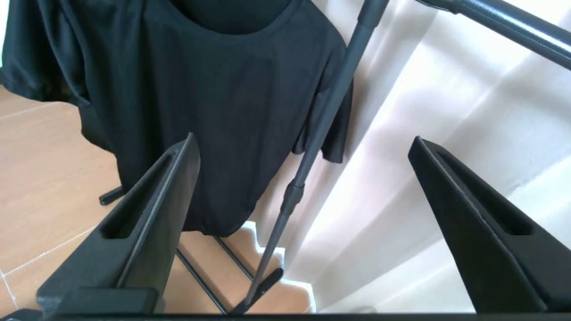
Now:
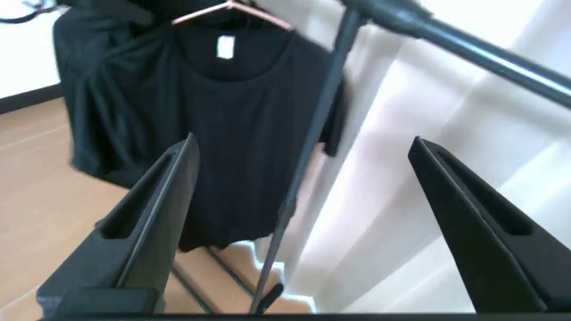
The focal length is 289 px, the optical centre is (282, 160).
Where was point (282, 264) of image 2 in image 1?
[283, 249]
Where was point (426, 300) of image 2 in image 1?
[428, 298]
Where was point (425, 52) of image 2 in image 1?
[456, 33]
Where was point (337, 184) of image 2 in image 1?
[345, 173]
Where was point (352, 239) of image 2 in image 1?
[356, 230]
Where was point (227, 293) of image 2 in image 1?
[226, 275]
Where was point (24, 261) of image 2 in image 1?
[28, 229]
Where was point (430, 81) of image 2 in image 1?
[456, 70]
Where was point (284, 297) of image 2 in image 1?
[282, 282]
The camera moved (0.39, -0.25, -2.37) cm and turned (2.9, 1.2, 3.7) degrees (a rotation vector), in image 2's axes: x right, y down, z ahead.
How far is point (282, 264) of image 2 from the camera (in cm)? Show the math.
Match in image 1: (283, 249)
Lens distortion: small
Corrected for the turn = (283, 249) rotated by (-2.9, -1.2, -3.7) degrees = (283, 265)
Disparity in x = 283 - 282 = 1 px, too small to triangulate
Depth ~ 126.4 cm
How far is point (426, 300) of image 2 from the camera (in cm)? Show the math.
Match in image 1: (428, 298)
Lens distortion: small
Corrected for the turn = (428, 298) rotated by (-2.9, -1.2, -3.7) degrees = (433, 305)
Disparity in x = 433 - 426 = 7 px, too small to triangulate
Depth ~ 72.8 cm
